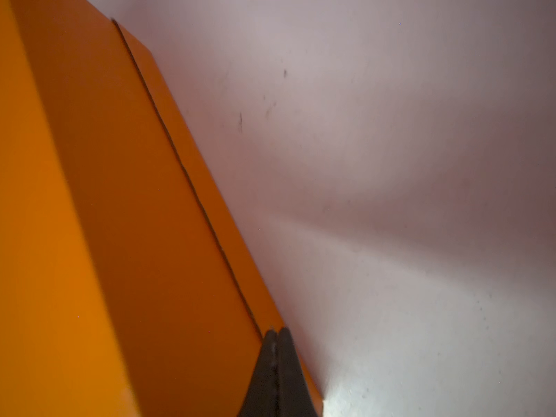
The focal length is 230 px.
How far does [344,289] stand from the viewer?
6.42 inches

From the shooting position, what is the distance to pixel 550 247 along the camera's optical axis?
0.130 m

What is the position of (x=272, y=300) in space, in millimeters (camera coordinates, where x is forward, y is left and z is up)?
(178, 4, -65)

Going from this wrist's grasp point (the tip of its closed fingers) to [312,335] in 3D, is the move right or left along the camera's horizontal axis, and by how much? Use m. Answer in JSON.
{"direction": "right", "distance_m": 0.023}

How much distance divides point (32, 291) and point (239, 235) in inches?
4.59

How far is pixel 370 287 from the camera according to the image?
158 mm

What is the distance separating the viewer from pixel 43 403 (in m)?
0.079

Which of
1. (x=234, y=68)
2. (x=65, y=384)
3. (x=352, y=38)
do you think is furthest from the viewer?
(x=234, y=68)

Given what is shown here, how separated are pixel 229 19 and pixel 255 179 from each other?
14.6 centimetres

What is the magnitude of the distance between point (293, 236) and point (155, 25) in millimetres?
254

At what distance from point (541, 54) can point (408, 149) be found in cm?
9.0

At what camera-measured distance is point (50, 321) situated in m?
0.081

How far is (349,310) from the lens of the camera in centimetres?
16.1

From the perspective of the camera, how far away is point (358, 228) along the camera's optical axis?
164 millimetres

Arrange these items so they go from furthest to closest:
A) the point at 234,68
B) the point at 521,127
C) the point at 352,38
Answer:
the point at 234,68 → the point at 352,38 → the point at 521,127

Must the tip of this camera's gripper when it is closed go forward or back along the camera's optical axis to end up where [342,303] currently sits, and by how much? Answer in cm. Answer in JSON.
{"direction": "forward", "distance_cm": 6.7}

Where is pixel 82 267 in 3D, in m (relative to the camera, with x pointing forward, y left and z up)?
(0.079, 0.065, -0.019)

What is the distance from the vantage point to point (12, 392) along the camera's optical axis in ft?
0.283

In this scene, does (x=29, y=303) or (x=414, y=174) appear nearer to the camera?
(x=29, y=303)

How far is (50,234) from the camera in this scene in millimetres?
84

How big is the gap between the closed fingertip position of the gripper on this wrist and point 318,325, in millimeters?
81

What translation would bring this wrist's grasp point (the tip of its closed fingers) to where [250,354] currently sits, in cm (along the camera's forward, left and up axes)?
(2.7, 1.6, -2.1)

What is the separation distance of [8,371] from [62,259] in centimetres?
4.7

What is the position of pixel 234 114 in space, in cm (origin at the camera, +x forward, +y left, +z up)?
(20.7, 3.9, 7.7)

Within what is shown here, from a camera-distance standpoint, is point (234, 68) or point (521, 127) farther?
point (234, 68)

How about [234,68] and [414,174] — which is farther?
[234,68]

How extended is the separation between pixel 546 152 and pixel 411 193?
7.5 centimetres
